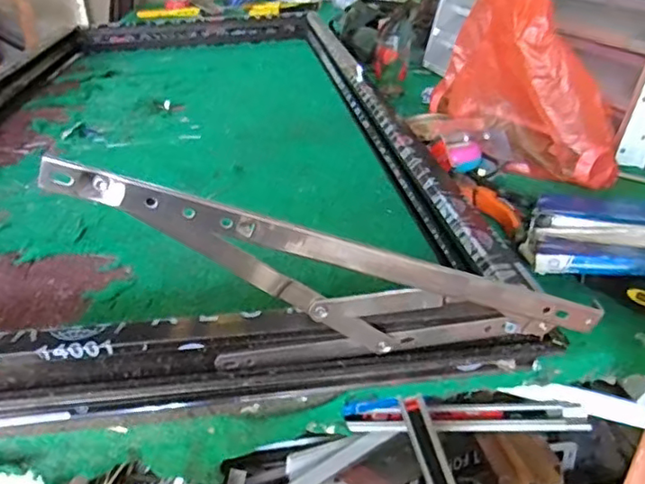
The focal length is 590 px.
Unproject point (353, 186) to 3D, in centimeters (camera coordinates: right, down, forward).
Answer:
(3.8, -6.9, 73.2)

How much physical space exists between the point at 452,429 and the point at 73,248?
713 mm

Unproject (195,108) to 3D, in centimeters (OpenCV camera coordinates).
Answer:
(-23.2, -24.2, 106.8)

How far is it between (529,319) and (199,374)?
216mm

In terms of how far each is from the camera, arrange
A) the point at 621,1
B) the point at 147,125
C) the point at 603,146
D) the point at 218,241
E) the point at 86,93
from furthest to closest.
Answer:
the point at 86,93, the point at 147,125, the point at 621,1, the point at 603,146, the point at 218,241

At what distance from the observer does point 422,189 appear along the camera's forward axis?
568 mm

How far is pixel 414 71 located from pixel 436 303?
98.2cm

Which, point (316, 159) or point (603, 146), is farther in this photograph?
point (316, 159)

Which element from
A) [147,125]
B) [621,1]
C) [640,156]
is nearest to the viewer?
[640,156]

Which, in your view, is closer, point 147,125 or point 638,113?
point 638,113

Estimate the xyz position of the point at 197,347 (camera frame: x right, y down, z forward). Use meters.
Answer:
(-0.080, 0.067, 0.370)

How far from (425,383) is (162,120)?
2.419 feet

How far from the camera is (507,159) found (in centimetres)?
75.7

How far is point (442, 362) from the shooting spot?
0.388 meters

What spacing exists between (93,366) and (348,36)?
1.143 metres

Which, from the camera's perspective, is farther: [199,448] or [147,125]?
[147,125]

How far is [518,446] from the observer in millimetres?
991

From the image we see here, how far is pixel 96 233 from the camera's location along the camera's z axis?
63.7 cm

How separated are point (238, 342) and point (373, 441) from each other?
0.737 m

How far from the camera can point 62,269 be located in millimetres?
572

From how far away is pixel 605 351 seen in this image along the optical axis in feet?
1.484

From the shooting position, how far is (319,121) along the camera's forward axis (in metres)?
0.965

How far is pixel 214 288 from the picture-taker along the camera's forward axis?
1.772 feet
